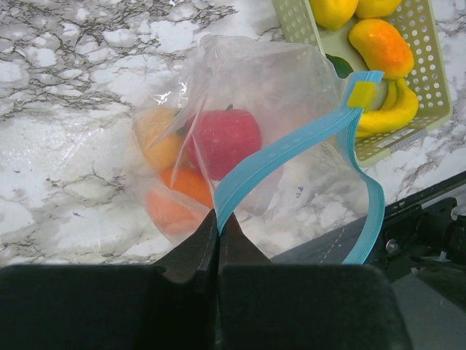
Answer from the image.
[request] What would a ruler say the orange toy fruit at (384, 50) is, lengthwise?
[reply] 4.5in
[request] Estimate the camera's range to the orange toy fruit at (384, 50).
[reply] 17.3in
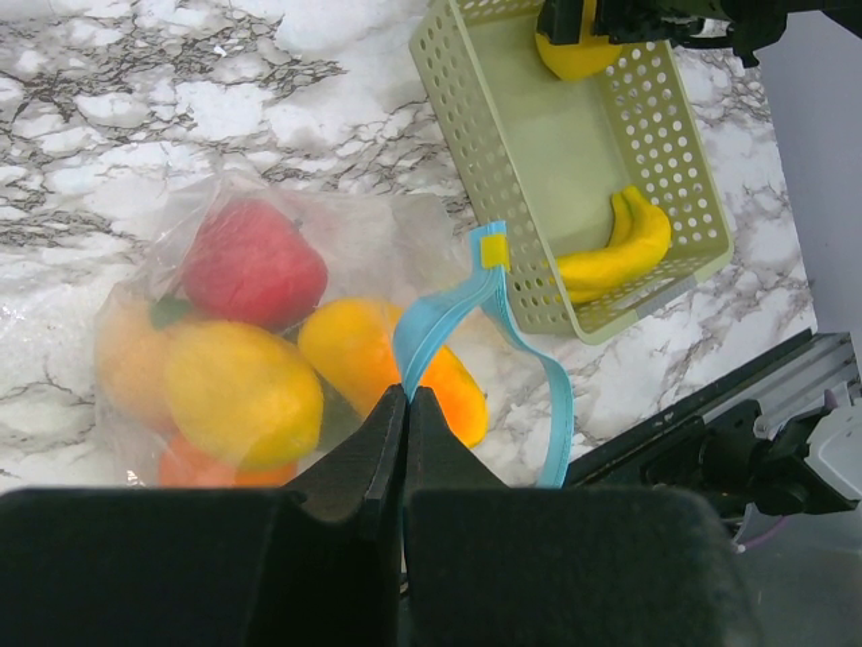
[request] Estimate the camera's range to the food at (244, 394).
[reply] 9.7in
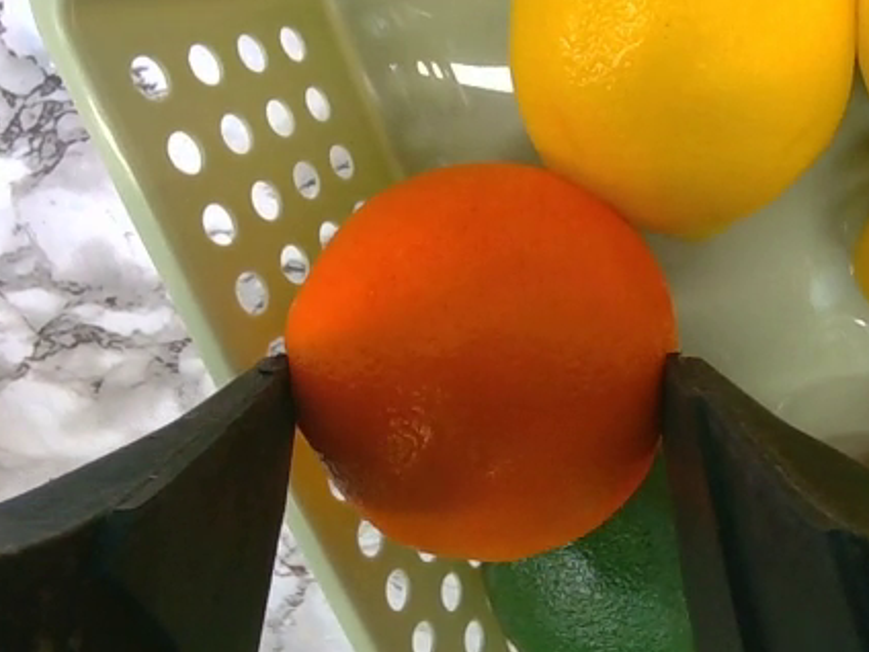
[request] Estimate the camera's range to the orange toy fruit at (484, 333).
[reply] 4.9in
